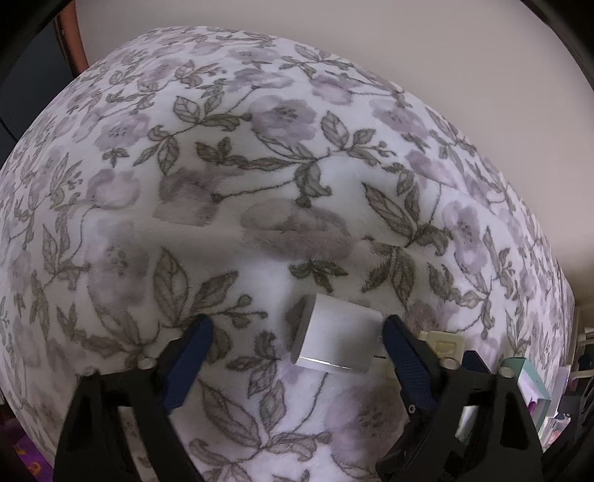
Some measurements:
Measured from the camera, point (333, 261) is 14.5 centimeters away.
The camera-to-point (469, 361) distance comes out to 12.6 centimeters.
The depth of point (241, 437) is 10.9 centimeters.
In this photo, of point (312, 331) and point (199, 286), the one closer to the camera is point (312, 331).
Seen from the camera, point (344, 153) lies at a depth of 17.7 centimeters.
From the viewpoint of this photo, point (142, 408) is 4.5 centimeters away.
